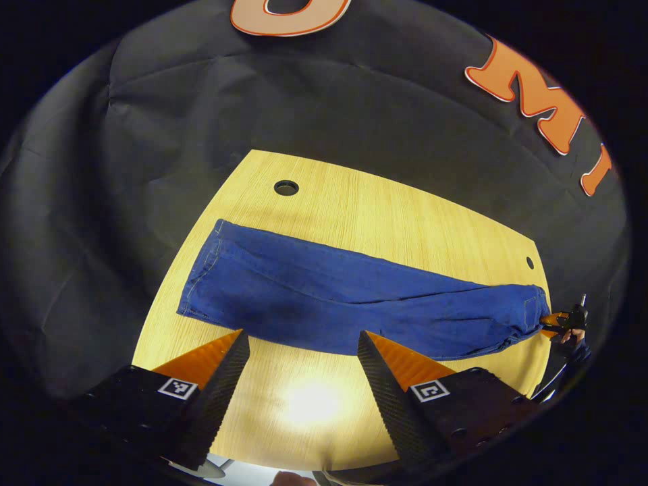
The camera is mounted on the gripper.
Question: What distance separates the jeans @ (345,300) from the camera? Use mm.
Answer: 259

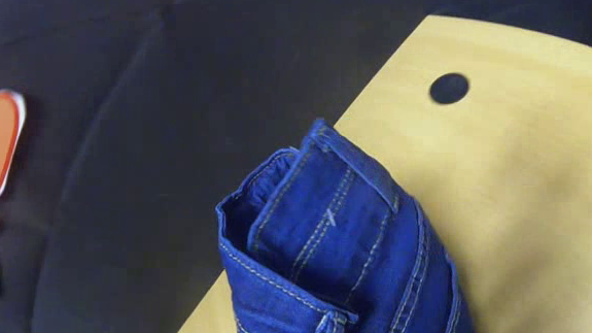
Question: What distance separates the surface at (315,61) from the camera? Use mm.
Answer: 430

